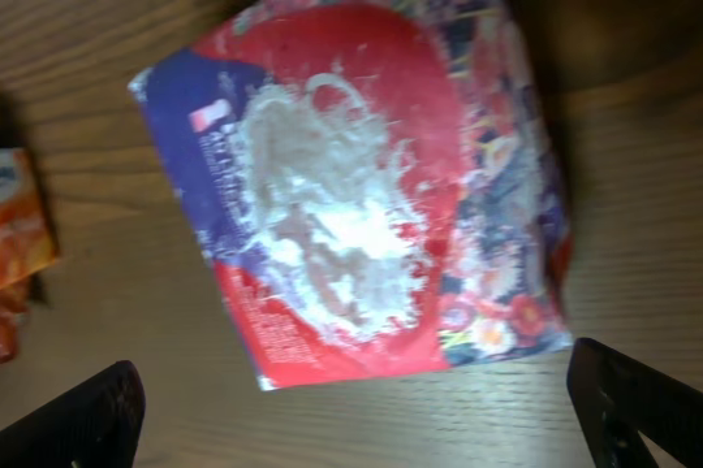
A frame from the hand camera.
Tell me how to nudge the arm so it's aiming right at the packet seen at column 344, row 121.
Move 0.0 centimeters to the right and 5.0 centimeters up.
tcp to the packet seen at column 344, row 121 along the approach axis, how far
Close to 4.8 centimeters.
